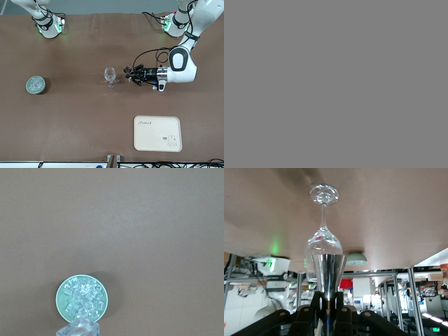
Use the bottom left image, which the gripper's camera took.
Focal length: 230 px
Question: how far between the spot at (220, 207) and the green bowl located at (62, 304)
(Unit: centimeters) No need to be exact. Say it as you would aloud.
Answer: Fifty centimetres.

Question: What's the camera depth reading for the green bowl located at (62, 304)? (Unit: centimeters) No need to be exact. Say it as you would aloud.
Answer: Fifty-nine centimetres.

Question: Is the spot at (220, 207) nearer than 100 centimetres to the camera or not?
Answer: Yes.

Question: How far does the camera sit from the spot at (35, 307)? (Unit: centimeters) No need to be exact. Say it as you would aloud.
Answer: Sixty-two centimetres.

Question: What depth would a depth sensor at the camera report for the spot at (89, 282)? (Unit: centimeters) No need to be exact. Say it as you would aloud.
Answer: Fifty-nine centimetres.

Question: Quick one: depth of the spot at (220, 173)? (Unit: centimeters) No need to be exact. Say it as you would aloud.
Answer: Sixty-four centimetres.

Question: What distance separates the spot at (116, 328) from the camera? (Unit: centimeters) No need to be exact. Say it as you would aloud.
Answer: Sixty-four centimetres.

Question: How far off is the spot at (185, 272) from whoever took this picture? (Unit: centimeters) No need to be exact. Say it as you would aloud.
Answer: Sixty-four centimetres.

